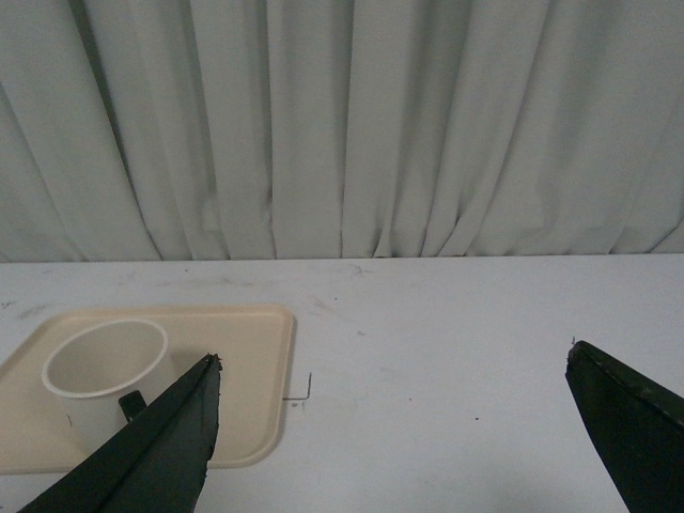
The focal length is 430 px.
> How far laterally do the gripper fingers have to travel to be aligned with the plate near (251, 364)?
10.9 cm to the left
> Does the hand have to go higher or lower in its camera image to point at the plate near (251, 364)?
down
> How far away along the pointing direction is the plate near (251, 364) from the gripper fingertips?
27.1 cm
